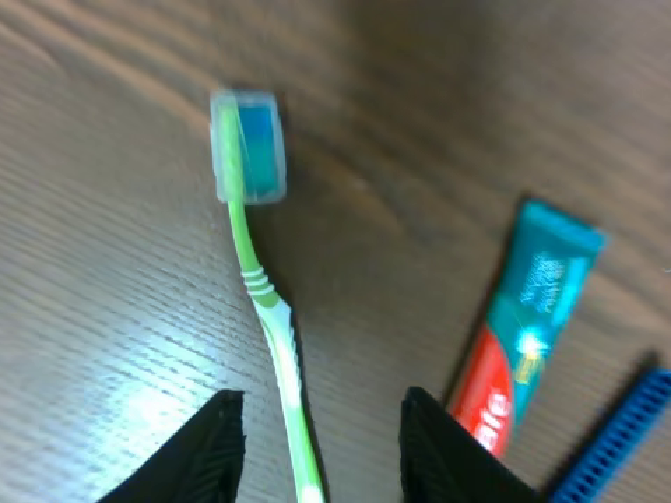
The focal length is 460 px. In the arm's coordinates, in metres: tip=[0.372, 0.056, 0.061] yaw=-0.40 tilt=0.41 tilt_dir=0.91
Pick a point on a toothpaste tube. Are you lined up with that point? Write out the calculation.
Toothpaste tube: pixel (557, 243)
Where the gripper would land: (286, 335)
Offset right in the image: about 0.099 m
Offset up in the image: about 0.033 m
Image right, in the arm's axes = (cos(yaw), sin(yaw)) = (cos(-0.40), sin(-0.40)) = (0.921, -0.389)
Image up, in the arm's axes = (-sin(yaw), cos(yaw)) = (0.389, 0.921)
Move = offset right * image right + offset up * image up = 0.099 * (0.921, -0.389) + 0.033 * (0.389, 0.921) = (0.104, -0.008) m
Target = tip + move = (0.372, 0.056) + (0.104, -0.008) = (0.476, 0.048) m
Distance to move = sqrt(0.104^2 + (-0.008)^2) = 0.104 m
Lined up (within 0.02 m)? 0.104 >= 0.02, so no
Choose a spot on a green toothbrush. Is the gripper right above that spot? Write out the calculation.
Green toothbrush: pixel (246, 148)
Where the gripper would land: (286, 335)
Offset right in the image: about -0.014 m
Offset up in the image: about 0.064 m
Image right, in the arm's axes = (cos(yaw), sin(yaw)) = (cos(-0.40), sin(-0.40)) = (0.921, -0.389)
Image up, in the arm's axes = (-sin(yaw), cos(yaw)) = (0.389, 0.921)
Move = offset right * image right + offset up * image up = -0.014 * (0.921, -0.389) + 0.064 * (0.389, 0.921) = (0.012, 0.064) m
Target = tip + move = (0.372, 0.056) + (0.012, 0.064) = (0.384, 0.120) m
Distance to move = sqrt(0.012^2 + 0.064^2) = 0.065 m
Lined up (within 0.02 m)? 0.065 >= 0.02, so no
